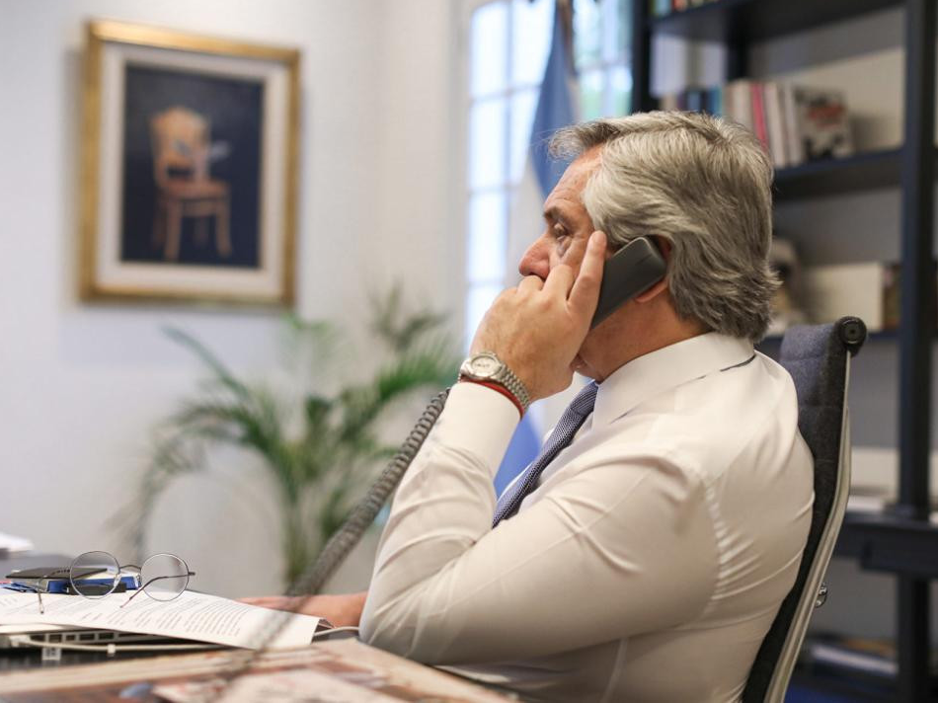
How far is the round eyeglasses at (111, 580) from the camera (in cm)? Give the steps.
Endpoints: (7, 576), (190, 580)
Actual span ~ 20.8 cm
Span in the image = sqrt((190 - 7)**2 + (580 - 576)**2) = 183 px
Focal length ~ 1300 px
Depth = focal length * actual span / span in the image = 1300 * 20.8 / 183 = 147.8 cm
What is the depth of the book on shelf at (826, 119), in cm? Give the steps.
Endpoints: (812, 88), (812, 160)
Actual span ~ 18.1 cm
Span in the image = 160 - 88 = 72 px
Depth = focal length * actual span / span in the image = 1300 * 18.1 / 72 = 326.8 cm
